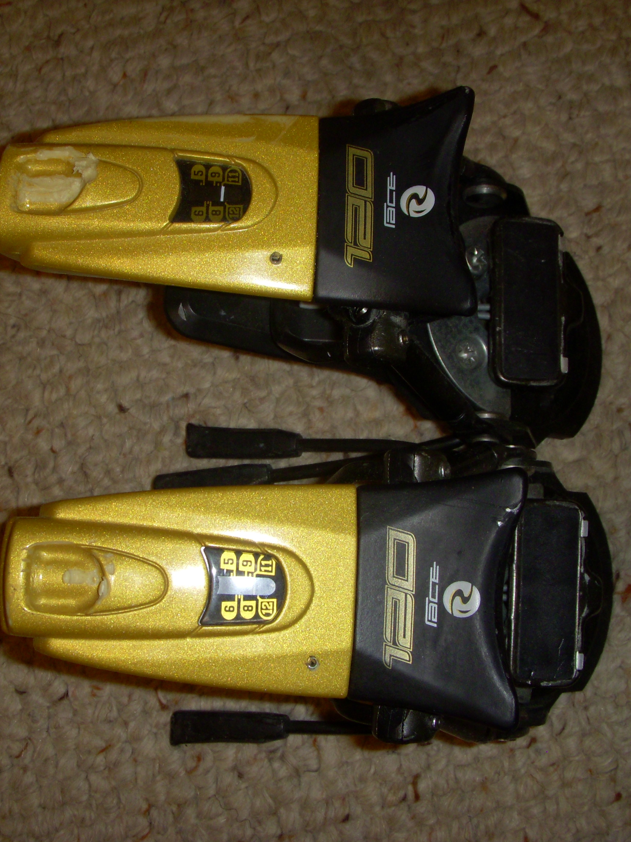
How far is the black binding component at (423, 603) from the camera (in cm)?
40.5
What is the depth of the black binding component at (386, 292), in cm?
43.6
